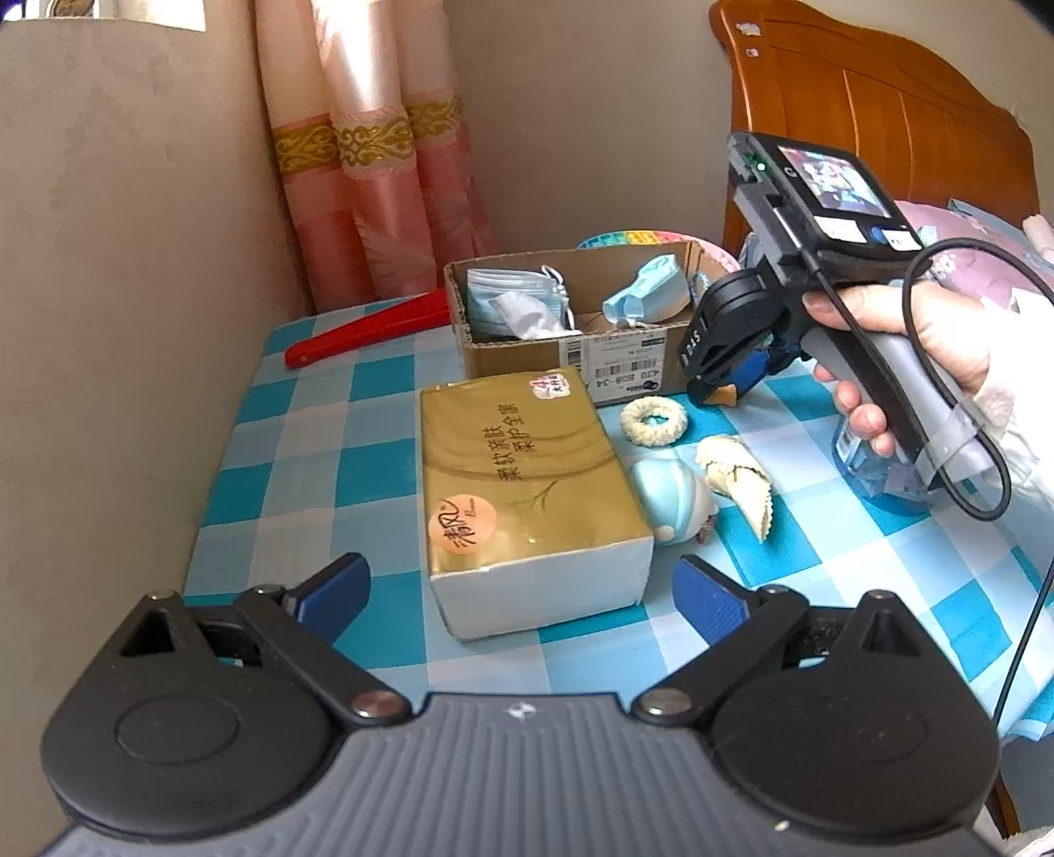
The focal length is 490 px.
Q: Is the gold tissue pack narrow enough to fit between gripper fingers that open to 4.2 centimeters?
A: nope
Q: Considering only the image's vertical axis, to reach the gold tissue pack, which way does the cardboard box seen at (x=620, y=364) need to move?
A: down
Q: What displacement of the cardboard box seen at (x=620, y=364), in camera-frame left/right, up/down and forward/back, would make it coincide with the blue face mask seen at (x=657, y=296)?
A: right 4.6 centimeters, up 6.9 centimeters, forward 6.0 centimeters
Q: To reach where the cardboard box seen at (x=620, y=364) sits, must the gold tissue pack move closer to the camera or farther from the camera?
A: farther
